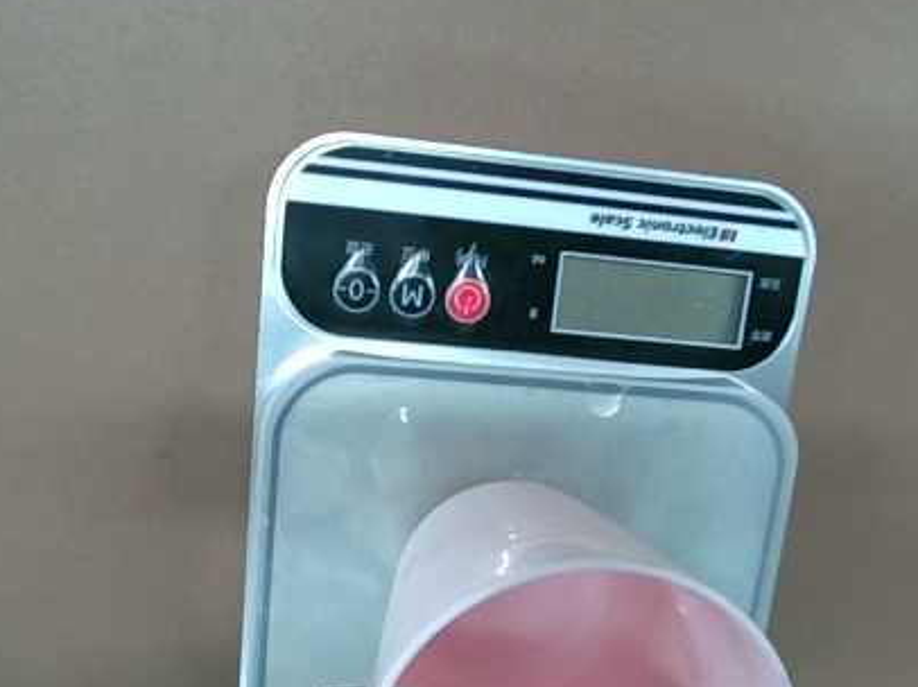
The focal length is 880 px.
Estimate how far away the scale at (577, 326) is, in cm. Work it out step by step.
Real span: about 14.4 cm
Edges: (254, 453), (791, 486)
Span in pixels = sqrt((791 - 254)^2 + (486 - 453)^2) = 538 px
Distance = focal length * real span / span in pixels = 880 * 14.4 / 538 = 23.6 cm
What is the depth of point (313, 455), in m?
0.222
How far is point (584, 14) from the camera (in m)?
0.235
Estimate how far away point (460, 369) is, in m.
0.225
